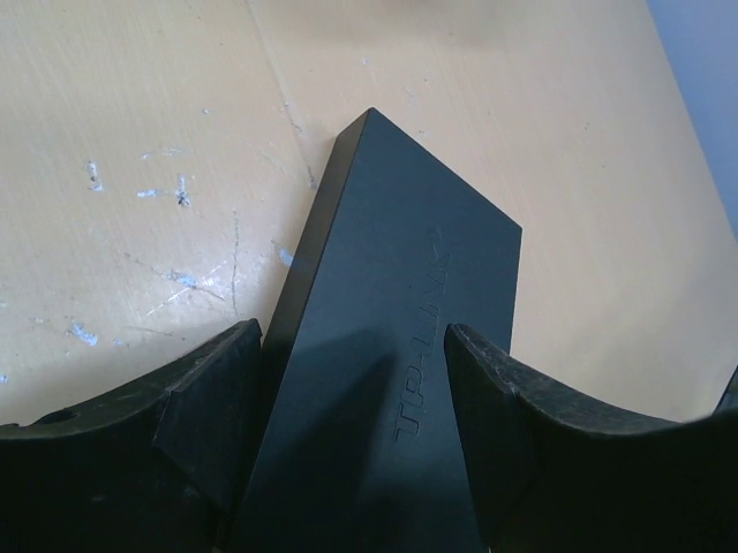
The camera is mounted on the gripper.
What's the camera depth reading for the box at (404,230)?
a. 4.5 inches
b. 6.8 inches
b. 6.8 inches
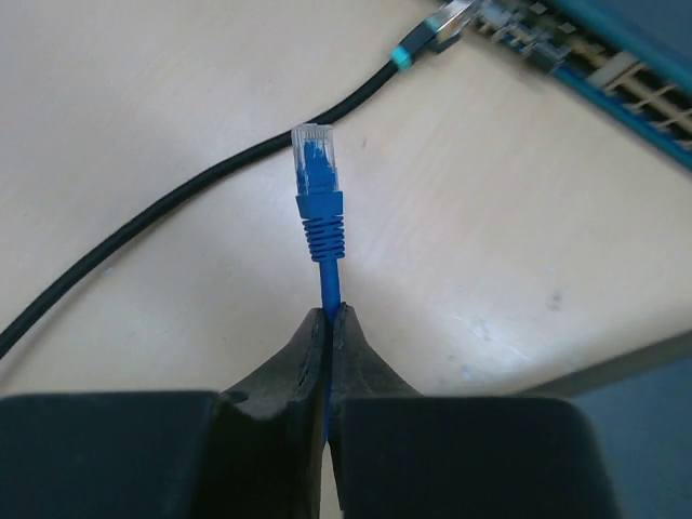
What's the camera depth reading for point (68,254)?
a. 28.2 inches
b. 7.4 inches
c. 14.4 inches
b. 7.4 inches
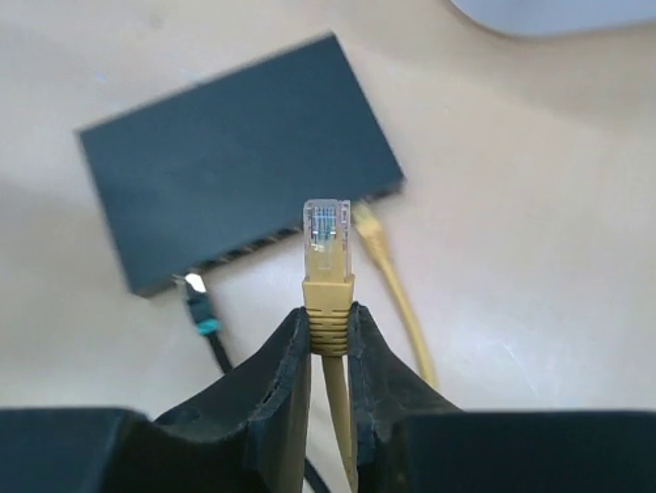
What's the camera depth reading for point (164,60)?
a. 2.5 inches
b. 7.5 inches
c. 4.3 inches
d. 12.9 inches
d. 12.9 inches
